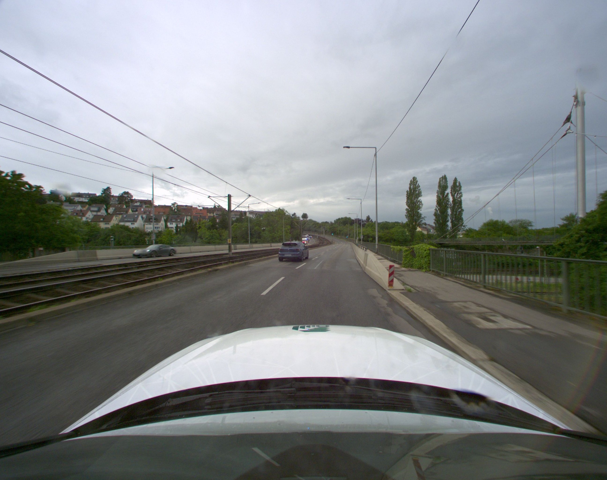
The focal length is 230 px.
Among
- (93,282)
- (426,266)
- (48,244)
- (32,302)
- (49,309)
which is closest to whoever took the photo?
(49,309)

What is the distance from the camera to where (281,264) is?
14463 mm

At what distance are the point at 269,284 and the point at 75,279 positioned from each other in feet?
23.0

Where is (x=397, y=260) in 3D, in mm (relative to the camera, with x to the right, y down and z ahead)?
(5634, 1368, 14347)

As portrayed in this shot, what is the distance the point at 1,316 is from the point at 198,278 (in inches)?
185

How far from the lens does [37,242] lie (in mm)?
19610

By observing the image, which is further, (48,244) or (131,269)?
(48,244)

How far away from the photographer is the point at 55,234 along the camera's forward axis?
21.4 meters

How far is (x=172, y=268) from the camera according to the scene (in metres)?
11.9

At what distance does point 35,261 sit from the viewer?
16.2 metres

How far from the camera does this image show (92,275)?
9.40 m

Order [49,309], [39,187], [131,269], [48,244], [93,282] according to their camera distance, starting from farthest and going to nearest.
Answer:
1. [48,244]
2. [39,187]
3. [131,269]
4. [93,282]
5. [49,309]

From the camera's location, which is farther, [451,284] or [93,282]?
[93,282]

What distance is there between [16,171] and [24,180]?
2.41 feet

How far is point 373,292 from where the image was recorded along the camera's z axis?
6761 mm

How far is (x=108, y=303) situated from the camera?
17.4 feet

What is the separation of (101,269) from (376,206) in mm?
21222

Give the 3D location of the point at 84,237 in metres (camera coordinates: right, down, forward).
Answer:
(-24.87, -0.14, 25.28)

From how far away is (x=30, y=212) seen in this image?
19116mm

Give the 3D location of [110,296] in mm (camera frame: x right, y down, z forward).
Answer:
(-4767, 1379, 5483)

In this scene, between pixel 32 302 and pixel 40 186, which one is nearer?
pixel 32 302

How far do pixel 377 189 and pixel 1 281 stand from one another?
24131mm

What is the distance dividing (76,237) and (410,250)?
99.0 feet
